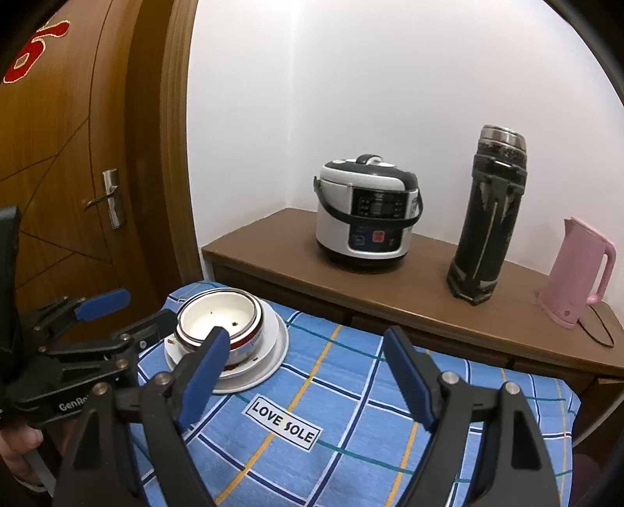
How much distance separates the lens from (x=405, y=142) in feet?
1.917

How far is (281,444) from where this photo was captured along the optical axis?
220 mm

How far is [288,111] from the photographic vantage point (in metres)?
0.676

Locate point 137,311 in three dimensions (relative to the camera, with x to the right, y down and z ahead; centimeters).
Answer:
(-52.0, 13.8, 59.9)

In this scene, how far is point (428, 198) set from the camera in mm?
625

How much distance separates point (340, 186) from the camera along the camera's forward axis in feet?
1.332

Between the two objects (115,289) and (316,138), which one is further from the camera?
(316,138)

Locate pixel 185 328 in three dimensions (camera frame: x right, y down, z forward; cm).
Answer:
(-15.6, 8.0, 27.7)

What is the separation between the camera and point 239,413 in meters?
0.249

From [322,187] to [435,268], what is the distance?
320mm

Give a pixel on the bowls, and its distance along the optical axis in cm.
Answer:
(218, 312), 34.0 cm

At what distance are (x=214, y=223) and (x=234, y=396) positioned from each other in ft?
1.402

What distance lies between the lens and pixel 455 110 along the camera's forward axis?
1.517ft

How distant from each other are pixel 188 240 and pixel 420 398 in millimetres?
536

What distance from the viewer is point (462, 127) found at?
47.8 cm

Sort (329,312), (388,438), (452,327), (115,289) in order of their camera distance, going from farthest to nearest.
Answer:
(115,289) > (329,312) > (452,327) > (388,438)

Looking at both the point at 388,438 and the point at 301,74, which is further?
the point at 301,74

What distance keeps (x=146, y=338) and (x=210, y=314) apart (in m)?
0.221
